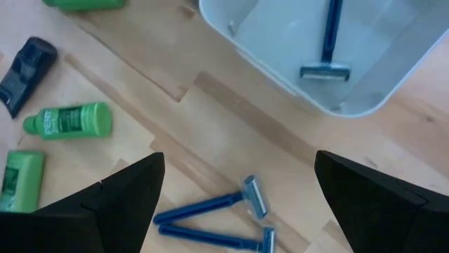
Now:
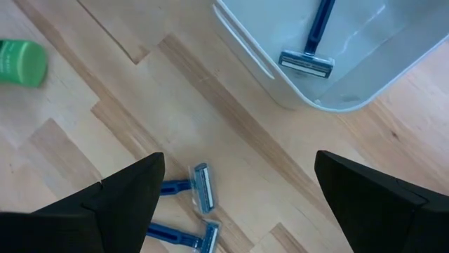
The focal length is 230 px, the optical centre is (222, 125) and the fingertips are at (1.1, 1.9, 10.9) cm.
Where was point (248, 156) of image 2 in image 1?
[289, 163]
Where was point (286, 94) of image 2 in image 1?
[309, 106]
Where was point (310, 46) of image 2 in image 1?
[326, 56]
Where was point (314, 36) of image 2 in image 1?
[328, 45]
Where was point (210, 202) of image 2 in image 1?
[263, 209]
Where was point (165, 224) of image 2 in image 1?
[227, 234]
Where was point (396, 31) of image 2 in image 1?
[407, 24]
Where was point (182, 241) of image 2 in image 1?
[245, 246]
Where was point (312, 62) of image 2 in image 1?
[330, 70]
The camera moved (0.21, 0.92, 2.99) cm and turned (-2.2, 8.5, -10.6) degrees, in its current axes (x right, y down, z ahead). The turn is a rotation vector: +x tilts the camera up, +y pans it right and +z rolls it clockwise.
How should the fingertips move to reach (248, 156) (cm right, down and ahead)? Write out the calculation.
In image 1: (289, 163)
Lens distortion: small
Corrected for the turn = (289, 163) rotated by (2.2, -8.5, 10.6) degrees = (246, 161)
Disparity in y = 161 - 156 = 5 px, too small to triangulate
Estimated depth: about 19.7 cm
Right of the camera = (x - centre x) * depth / focal length = (248 - 222) * 19.7 / 230 = 2.2 cm
Down from the camera = (y - centre y) * depth / focal length = (156 - 125) * 19.7 / 230 = 2.7 cm
Offset = (right, down, depth) - fingertips = (2.2, 2.7, 19.7) - (1.1, 1.9, 10.9) = (1.1, 0.8, 8.8) cm
Between the fingers? no
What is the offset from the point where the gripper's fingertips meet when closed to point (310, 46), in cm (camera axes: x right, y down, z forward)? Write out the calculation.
In image 1: (326, 56)
Lens distortion: small
Corrected for the turn = (326, 56) rotated by (2.2, -8.5, 10.6) degrees = (299, 67)
Disparity in y = 67 - 46 = 21 px
Pixels from centre = 67 - 125 = -58 px
Depth = (focal length * move down - pixels from centre * move ahead) / disparity = (230 * 0.92 - (-58) * 2.99) / 21 = (211.6 - (-173.42)) / 21 = 385.02 / 21 = 18.3 cm
Right of the camera = (x - centre x) * depth / focal length = (310 - 222) * 18.3 / 230 = 7.0 cm
Down from the camera = (y - centre y) * depth / focal length = (46 - 125) * 18.3 / 230 = -6.3 cm
Offset = (right, down, depth) - fingertips = (7.0, -6.3, 18.3) - (1.1, 1.9, 10.9) = (5.9, -8.2, 7.4) cm
Between the fingers? no
